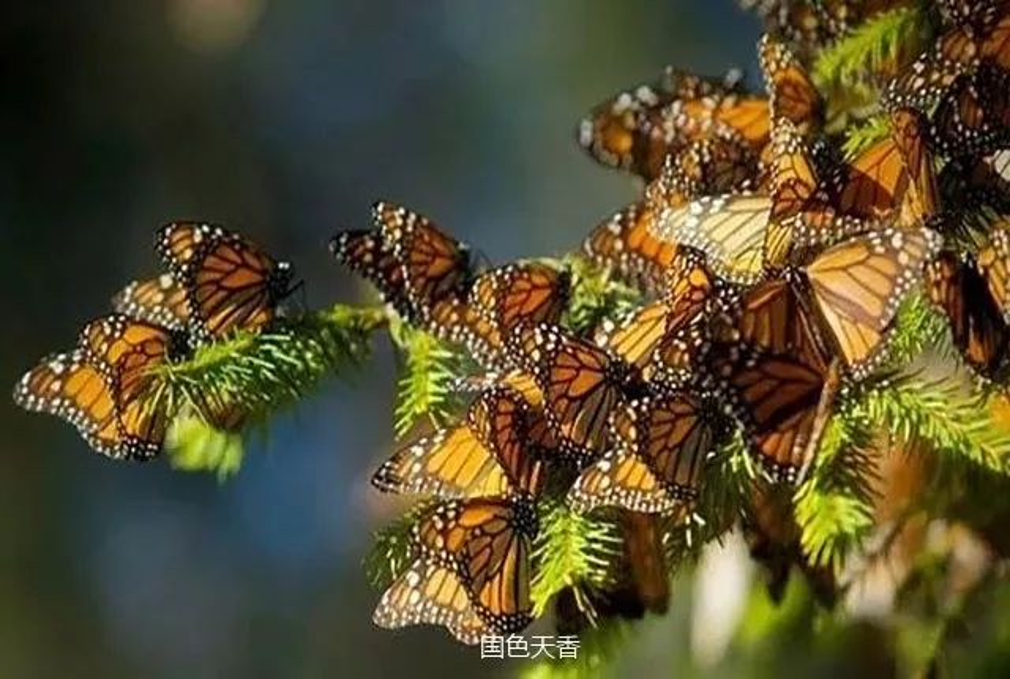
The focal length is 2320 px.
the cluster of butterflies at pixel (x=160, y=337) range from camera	36.3 inches.
